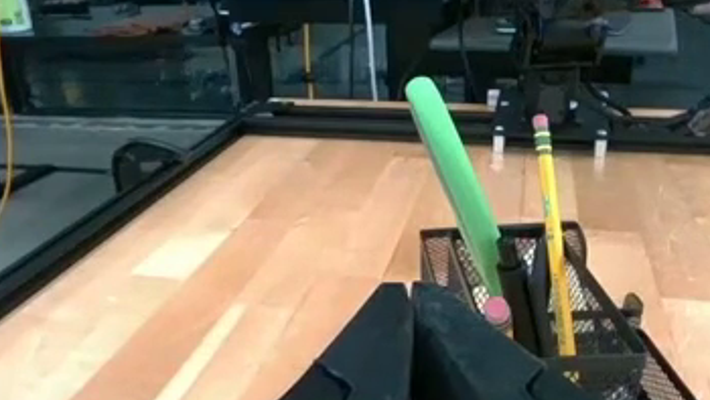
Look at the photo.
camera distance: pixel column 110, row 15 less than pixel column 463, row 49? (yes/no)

no

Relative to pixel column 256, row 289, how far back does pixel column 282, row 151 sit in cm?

29.6 cm

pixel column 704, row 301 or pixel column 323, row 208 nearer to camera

pixel column 704, row 301

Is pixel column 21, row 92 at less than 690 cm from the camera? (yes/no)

yes

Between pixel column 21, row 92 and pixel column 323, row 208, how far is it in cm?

401.9 cm

